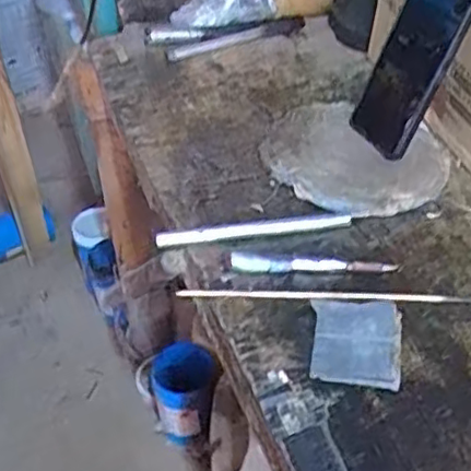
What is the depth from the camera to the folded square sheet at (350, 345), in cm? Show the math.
Edges: (311, 348), (401, 348)
Actual size across the view ≈ 6.3 cm
Size in the image = 401 − 311 = 90 px
Focal length ≈ 690 px
Distance = focal length × actual size ÷ size in the image = 690 × 6.3 ÷ 90 = 48.3 cm
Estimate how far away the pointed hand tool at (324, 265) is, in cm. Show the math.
Edges: (229, 259), (397, 271)
Actual size across the view ≈ 13.3 cm
Size in the image = √((397 − 229)² + (271 − 259)²) = 168 px
Distance = focal length × actual size ÷ size in the image = 690 × 13.3 ÷ 168 = 54.6 cm
